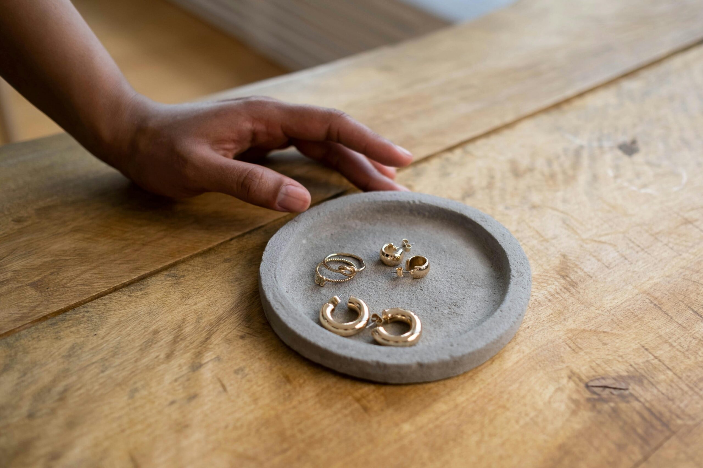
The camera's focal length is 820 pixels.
A grasp on the gold jewelry seen at 344,325 requires a jaw opening of about 2.3 cm.
The gold jewelry seen at 344,325 lies at a distance from the grey concrete dish seen at 440,299 of about 5.8 cm.
The estimate for the length of the grey concrete dish is 14.2 cm.
Relative to the camera, the gold jewelry seen at 344,325 sits at a depth of 39.7 cm.
